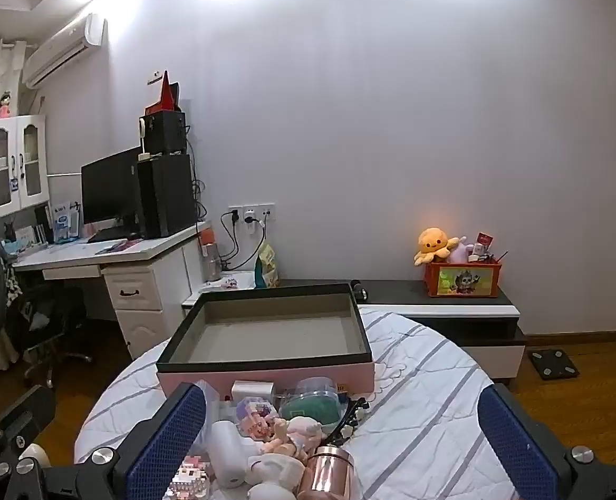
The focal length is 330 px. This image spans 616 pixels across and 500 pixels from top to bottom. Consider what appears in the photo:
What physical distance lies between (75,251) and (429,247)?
176.8cm

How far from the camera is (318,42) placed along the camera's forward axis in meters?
1.34

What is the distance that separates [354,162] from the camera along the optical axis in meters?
1.47

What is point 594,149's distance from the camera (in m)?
1.16

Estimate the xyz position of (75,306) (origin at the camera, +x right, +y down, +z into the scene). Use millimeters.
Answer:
(-1430, 284, 1596)

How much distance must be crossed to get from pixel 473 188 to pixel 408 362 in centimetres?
123.8

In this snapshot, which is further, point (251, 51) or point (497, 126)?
point (251, 51)

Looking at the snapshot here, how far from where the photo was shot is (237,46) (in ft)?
4.64

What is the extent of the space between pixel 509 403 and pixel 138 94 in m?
2.08

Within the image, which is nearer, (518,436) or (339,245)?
(518,436)

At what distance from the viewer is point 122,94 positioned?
5.206 ft

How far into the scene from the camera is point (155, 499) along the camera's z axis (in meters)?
0.06

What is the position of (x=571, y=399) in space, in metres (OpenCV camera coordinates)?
(1.221, 0.655, 1.020)

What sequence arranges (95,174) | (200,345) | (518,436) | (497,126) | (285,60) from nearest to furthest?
(518,436) < (200,345) < (497,126) < (285,60) < (95,174)

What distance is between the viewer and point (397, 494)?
22.2 centimetres

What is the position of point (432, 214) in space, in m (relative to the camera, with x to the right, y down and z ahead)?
(0.578, -0.180, 1.452)

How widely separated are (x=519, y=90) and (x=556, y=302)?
115.7 centimetres

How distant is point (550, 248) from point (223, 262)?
5.712 ft

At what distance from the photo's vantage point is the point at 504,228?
1.39 meters

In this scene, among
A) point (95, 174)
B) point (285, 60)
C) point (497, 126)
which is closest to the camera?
point (497, 126)

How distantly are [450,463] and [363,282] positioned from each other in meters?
1.31

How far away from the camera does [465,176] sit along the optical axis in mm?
1374

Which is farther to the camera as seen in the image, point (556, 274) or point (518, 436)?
point (556, 274)
